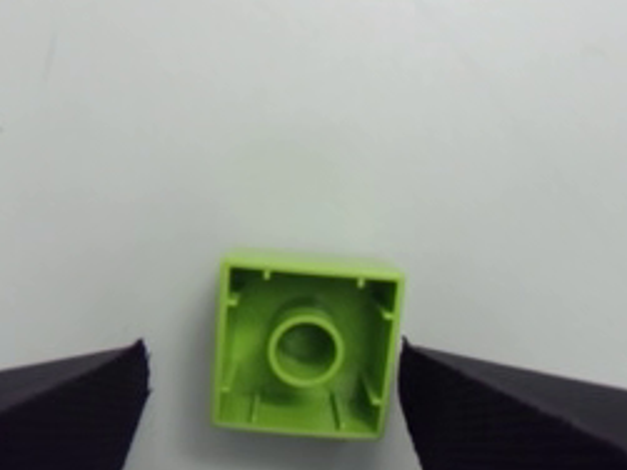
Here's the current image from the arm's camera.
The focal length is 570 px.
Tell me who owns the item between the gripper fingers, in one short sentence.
I can't tell who owns it from the photo.
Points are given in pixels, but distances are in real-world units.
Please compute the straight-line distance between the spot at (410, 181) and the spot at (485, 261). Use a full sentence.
The 3D distance between the spot at (410, 181) and the spot at (485, 261) comes to 2.4 centimetres.
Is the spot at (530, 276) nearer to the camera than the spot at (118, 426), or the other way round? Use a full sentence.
Between the spot at (118, 426) and the spot at (530, 276), the one closer to the camera is the spot at (118, 426).
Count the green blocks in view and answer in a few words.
One green block.
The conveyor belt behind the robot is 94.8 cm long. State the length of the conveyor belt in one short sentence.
The conveyor belt is 94.8 cm long.
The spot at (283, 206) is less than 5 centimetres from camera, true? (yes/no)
no
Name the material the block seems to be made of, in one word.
Plastic
